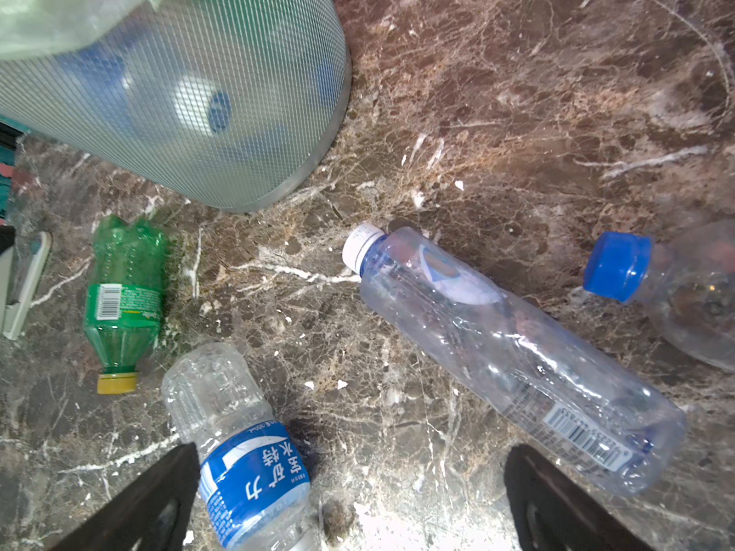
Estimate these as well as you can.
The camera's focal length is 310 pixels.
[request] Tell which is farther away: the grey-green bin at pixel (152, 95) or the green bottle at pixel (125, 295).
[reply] the green bottle
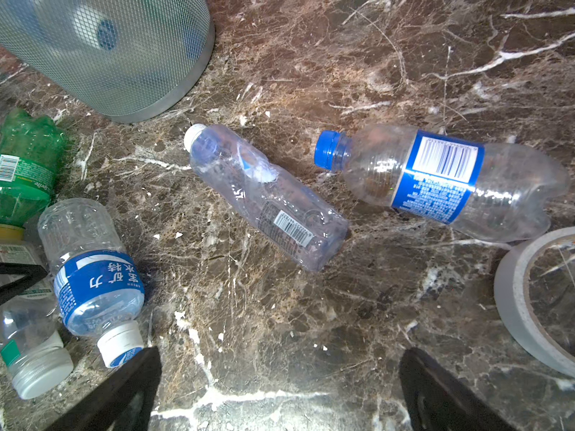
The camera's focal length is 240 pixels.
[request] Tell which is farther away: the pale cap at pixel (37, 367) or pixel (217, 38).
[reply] pixel (217, 38)
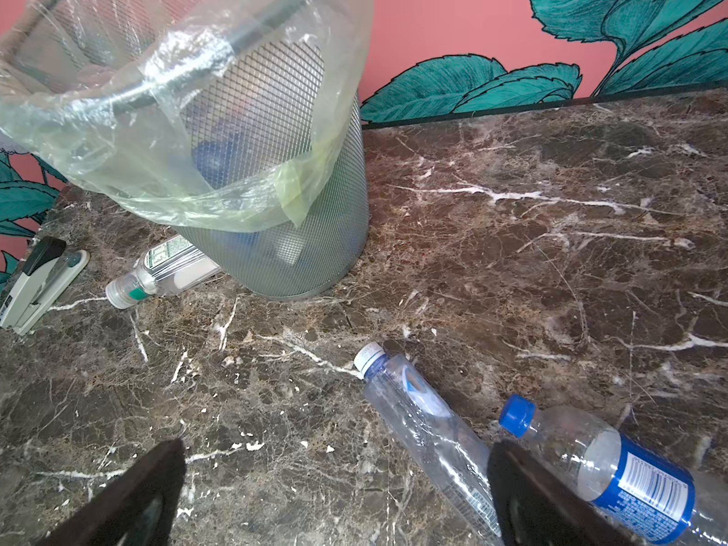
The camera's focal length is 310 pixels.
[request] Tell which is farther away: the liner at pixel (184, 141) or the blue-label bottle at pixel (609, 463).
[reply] the blue-label bottle
